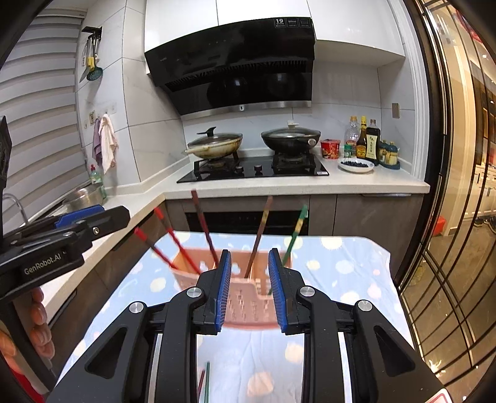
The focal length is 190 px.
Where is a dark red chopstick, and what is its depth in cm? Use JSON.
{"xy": [140, 234], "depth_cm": 23.6}
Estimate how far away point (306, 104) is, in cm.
104.7
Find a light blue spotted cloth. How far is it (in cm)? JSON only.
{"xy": [254, 365], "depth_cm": 23.7}
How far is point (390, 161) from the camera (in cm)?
84.8
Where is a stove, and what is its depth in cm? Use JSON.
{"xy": [310, 167], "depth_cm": 90.7}
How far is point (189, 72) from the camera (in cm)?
80.5
